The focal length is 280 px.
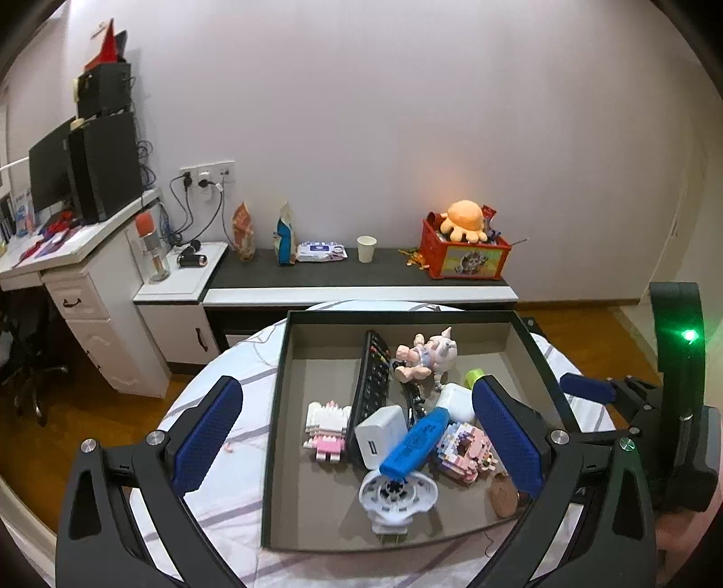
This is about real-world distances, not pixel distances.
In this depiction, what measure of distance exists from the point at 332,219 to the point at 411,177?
36.2cm

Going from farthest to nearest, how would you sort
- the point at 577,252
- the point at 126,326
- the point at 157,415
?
the point at 577,252, the point at 157,415, the point at 126,326

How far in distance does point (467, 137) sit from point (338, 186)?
56.5 cm

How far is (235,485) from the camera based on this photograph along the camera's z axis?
0.614ft

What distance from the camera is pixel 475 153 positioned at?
0.960 m

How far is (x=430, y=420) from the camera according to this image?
218mm

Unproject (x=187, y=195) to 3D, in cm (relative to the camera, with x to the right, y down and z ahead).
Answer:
(-68.2, -41.4, 93.4)

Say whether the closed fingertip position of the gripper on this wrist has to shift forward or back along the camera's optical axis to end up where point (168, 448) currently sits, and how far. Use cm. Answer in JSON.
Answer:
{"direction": "back", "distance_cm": 7.2}

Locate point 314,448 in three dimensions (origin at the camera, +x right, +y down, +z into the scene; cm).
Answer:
(-3.7, 13.8, 22.6)

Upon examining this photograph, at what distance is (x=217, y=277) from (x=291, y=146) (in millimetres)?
556

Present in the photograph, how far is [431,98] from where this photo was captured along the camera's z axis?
821 mm

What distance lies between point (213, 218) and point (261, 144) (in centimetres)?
36.6

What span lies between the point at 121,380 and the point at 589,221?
252.9 cm

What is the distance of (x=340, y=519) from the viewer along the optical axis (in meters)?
0.174

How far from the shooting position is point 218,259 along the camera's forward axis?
98.4 cm

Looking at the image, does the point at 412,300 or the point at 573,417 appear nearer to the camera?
the point at 573,417

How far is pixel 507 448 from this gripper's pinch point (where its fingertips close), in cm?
7.9

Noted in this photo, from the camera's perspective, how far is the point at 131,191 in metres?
0.735

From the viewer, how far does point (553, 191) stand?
3.486ft

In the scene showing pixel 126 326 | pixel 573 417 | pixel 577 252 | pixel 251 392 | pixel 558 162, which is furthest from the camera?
pixel 577 252

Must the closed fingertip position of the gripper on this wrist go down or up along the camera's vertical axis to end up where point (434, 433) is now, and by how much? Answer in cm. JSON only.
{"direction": "down", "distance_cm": 7.6}

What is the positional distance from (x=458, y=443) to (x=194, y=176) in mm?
1167

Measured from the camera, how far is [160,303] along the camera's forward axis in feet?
2.603

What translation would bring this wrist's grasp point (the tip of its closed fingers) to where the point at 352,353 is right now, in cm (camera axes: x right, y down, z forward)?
(-0.3, 2.9, 18.4)

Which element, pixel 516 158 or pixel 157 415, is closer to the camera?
pixel 157 415

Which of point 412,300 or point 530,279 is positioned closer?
point 412,300

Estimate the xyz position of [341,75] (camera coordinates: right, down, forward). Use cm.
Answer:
(-4.7, -78.1, 75.2)
